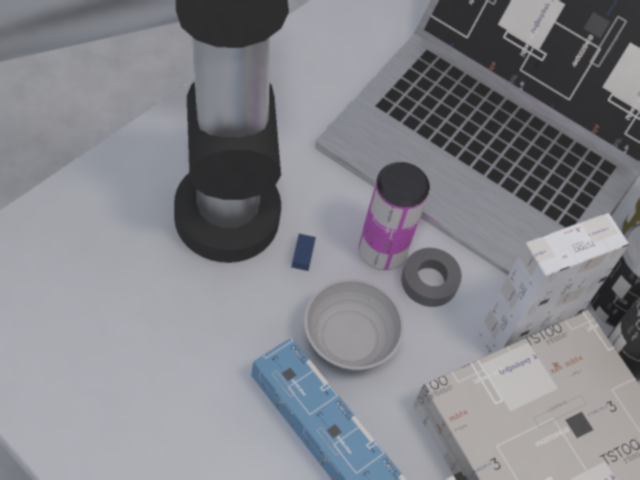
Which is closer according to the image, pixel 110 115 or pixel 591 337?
pixel 591 337

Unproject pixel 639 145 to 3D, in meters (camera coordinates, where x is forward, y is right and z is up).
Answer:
(1.269, 0.364, 0.108)

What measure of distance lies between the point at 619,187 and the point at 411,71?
275mm

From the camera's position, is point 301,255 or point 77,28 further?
point 301,255

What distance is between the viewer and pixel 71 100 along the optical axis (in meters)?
2.107

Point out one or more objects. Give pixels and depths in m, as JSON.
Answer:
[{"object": "bowl", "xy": [354, 324], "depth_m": 1.147}, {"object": "block", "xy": [303, 252], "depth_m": 1.173}]

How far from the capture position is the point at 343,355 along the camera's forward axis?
1.127 metres

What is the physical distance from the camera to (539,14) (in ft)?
4.187

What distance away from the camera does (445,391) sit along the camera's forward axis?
1065 mm

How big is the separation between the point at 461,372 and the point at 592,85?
402 mm

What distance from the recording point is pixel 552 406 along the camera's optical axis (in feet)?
3.507

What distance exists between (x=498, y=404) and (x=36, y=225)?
509 mm

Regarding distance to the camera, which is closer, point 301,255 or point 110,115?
point 301,255

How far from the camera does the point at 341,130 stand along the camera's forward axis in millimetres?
1261

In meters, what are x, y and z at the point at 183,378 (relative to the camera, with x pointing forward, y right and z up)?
(1.100, -0.135, -0.137)

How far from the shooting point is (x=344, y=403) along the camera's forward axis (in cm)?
106.7

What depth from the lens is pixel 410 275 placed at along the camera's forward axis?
1166mm

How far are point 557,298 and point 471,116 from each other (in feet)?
1.020
